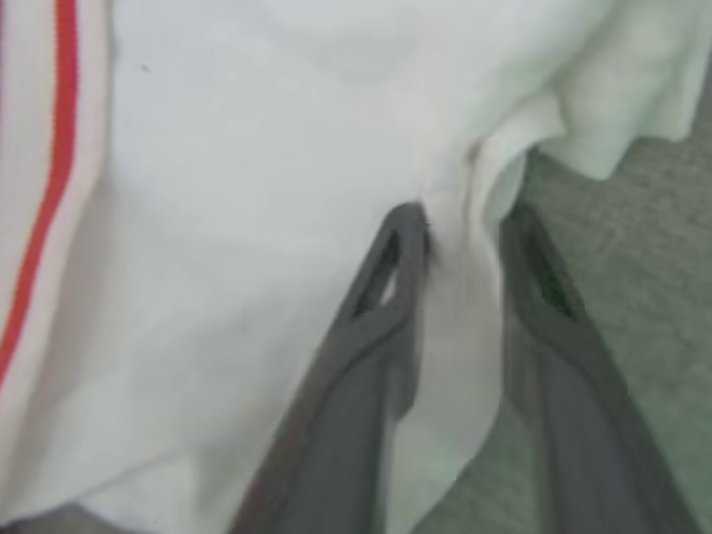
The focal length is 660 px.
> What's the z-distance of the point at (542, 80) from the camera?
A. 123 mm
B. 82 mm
B.
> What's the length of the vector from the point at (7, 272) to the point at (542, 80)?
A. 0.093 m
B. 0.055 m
A.
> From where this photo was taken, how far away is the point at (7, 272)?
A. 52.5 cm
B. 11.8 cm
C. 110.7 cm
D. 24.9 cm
B.
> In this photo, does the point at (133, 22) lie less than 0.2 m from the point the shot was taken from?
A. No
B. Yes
B.
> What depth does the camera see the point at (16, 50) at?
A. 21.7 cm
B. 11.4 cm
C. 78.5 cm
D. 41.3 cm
B.
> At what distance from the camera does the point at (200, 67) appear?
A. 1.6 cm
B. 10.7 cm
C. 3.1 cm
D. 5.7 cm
B.
